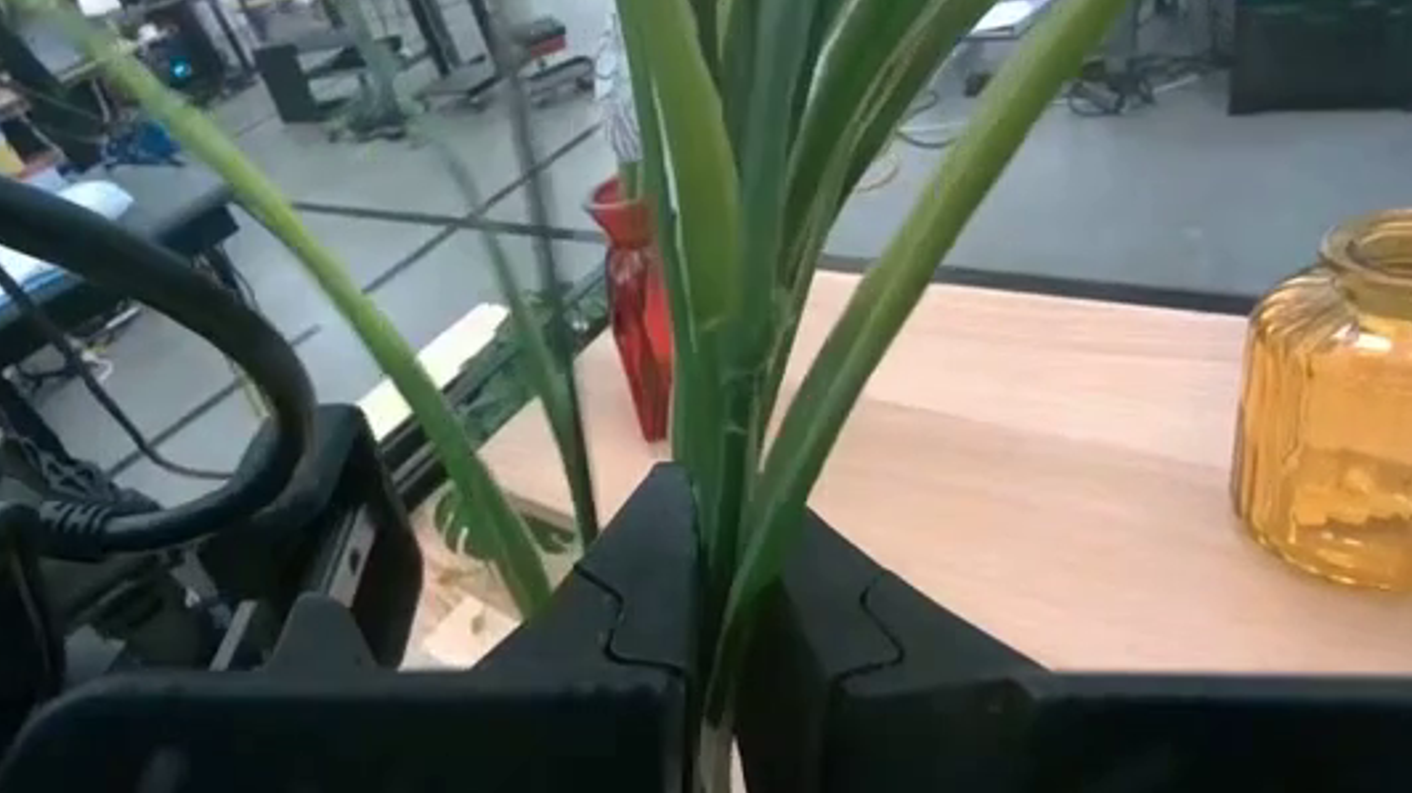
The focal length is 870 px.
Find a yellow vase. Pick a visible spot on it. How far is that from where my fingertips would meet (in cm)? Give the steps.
Where the fingertips would meet: pixel (701, 491), depth: about 10.9 cm
Yellow vase: pixel (1349, 430), depth: about 22.0 cm
Forward = object depth - fingertip depth = 22.0 - 10.9 = 11.1 cm
Right of the fingertips: about 17.8 cm
Down from the fingertips: about 0.4 cm
Total distance = sqrt(forward^2 + right^2 + down^2) = sqrt(11.1^2 + 17.8^2 + 0.4^2) = 21.0 cm
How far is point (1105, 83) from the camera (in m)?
2.696
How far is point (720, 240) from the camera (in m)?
0.083
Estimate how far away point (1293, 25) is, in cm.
219.6
